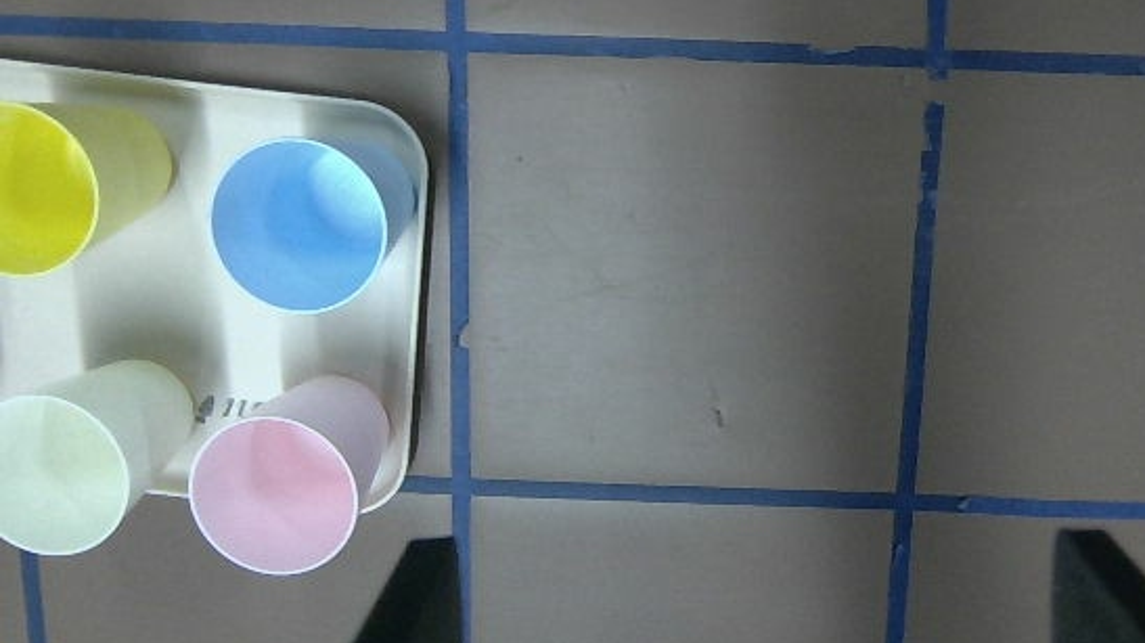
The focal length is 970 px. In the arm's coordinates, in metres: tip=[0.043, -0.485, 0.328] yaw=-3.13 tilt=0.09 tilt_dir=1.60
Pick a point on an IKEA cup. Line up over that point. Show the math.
IKEA cup: at (86, 442)
Spot straight below the gripper: (699, 191)
Gap right in the image ≈ -0.286 m
Gap up in the image ≈ -0.106 m
Image right, in the arm's axes = (cos(yaw), sin(yaw)) = (cos(-3.13), sin(-3.13)) = (-1.000, -0.012)
Image up, in the arm's axes = (-sin(yaw), cos(yaw)) = (0.012, -1.000)
Move = gap right × image right + gap up × image up = -0.286 × (-1.000, -0.012) + (-0.106) × (0.012, -1.000) = (0.285, 0.109) m
New position = tip + move = (0.043, -0.485) + (0.285, 0.109) = (0.328, -0.376) m
Distance to move = √(0.285² + 0.109²) = 0.305 m
Already lined up (within 0.02 m)? 0.305 ≥ 0.02, so no
